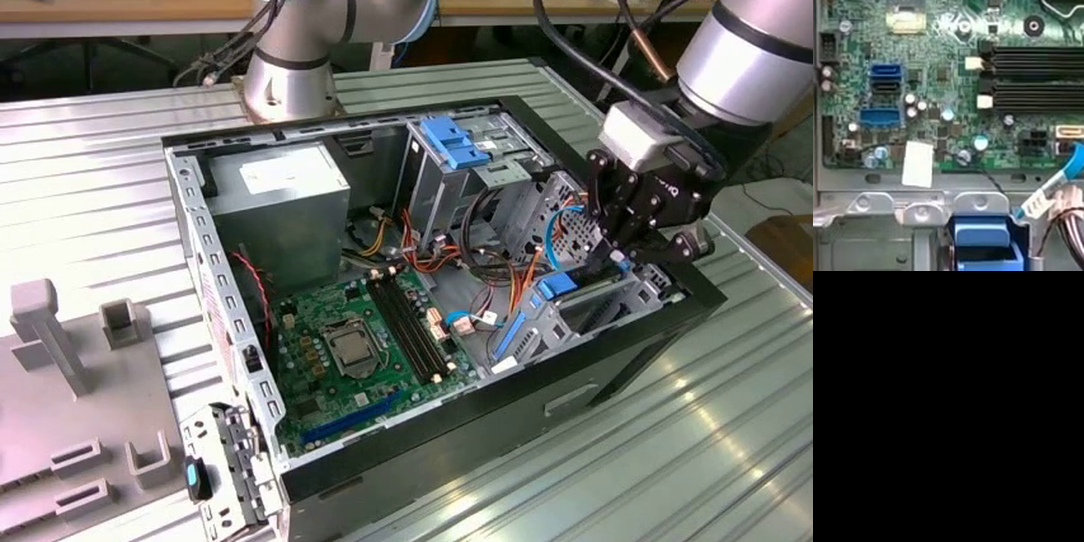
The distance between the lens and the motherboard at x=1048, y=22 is 13 inches.
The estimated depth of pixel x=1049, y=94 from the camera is 12 inches.
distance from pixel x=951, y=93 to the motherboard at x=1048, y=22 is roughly 3 inches
